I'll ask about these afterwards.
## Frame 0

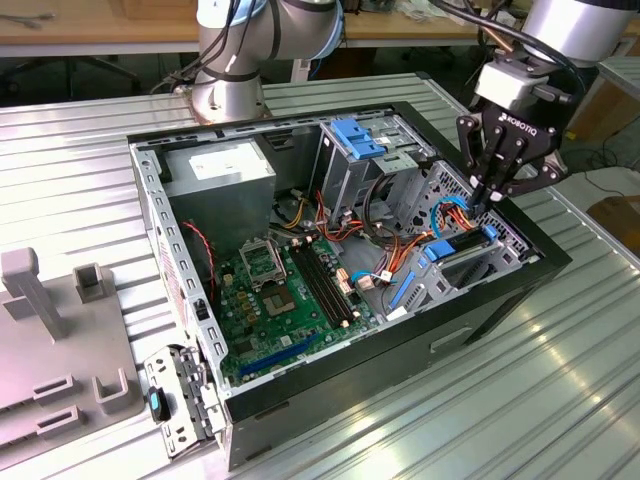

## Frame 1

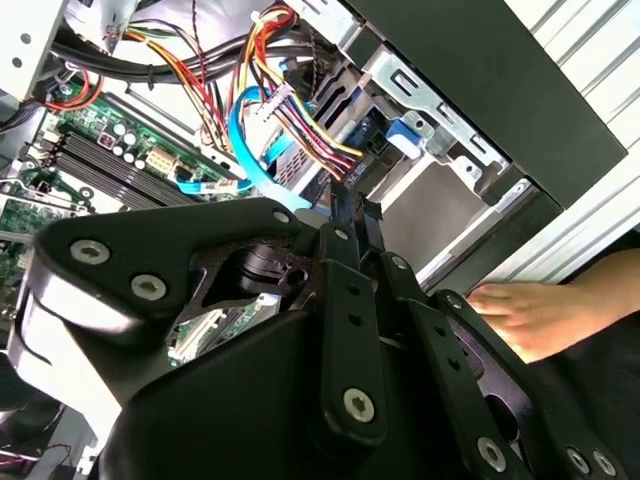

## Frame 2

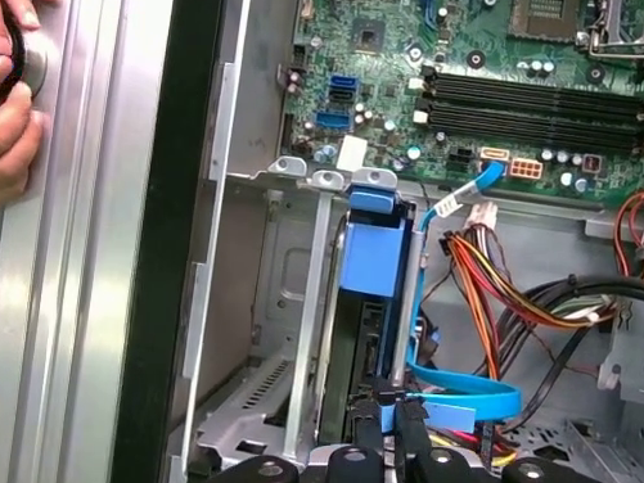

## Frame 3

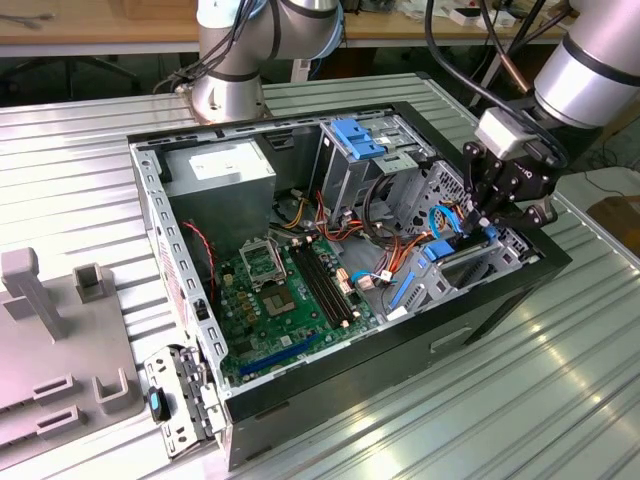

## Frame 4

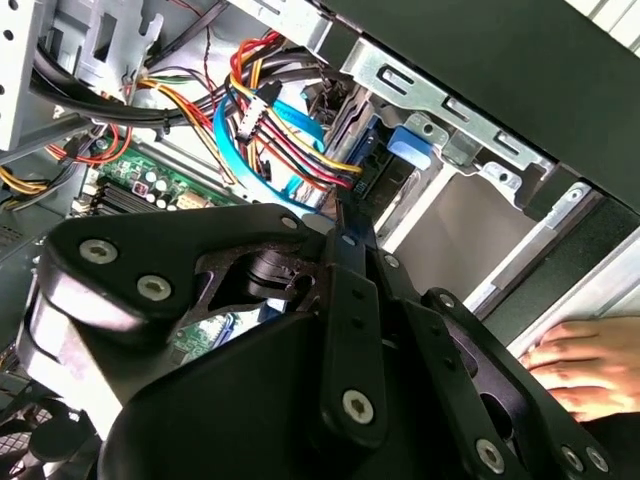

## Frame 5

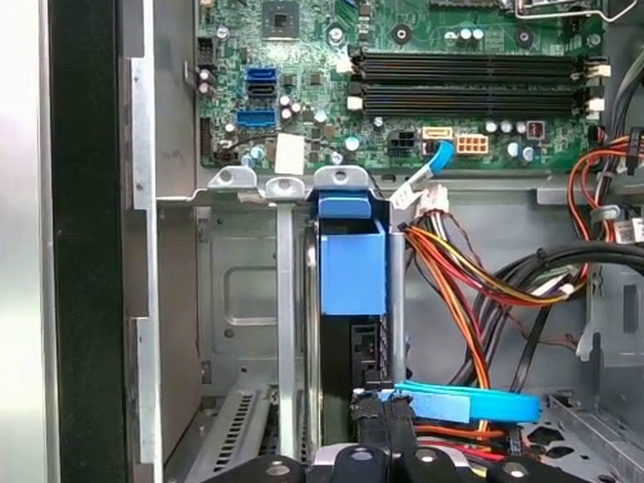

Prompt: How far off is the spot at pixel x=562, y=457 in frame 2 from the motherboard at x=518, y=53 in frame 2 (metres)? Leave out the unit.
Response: 0.251

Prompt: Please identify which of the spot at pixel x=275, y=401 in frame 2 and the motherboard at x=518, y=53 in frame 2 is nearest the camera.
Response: spot at pixel x=275, y=401 in frame 2

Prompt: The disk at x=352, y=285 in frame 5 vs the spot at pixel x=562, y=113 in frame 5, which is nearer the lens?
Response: disk at x=352, y=285 in frame 5

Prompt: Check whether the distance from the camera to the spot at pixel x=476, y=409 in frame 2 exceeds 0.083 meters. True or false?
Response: true

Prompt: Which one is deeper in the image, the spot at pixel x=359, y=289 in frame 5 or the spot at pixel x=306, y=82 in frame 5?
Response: spot at pixel x=306, y=82 in frame 5

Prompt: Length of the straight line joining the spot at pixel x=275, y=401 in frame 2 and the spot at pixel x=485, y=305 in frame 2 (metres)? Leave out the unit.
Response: 0.125

